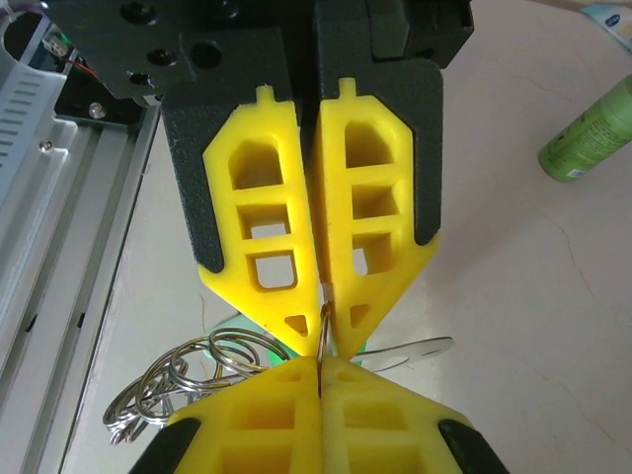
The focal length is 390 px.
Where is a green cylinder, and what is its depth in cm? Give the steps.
Location: (602, 128)
Opposite edges: (581, 114), (613, 152)
Size in pixels = √((613 - 581)² + (152 - 114)²) = 50 px
True size ≈ 4.7 cm
Distance = focal length · true size / size in pixels = 390 · 4.7 / 50 = 36.7 cm
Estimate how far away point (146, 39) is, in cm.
8.2
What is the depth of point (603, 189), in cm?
43.3
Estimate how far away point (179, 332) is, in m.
0.28
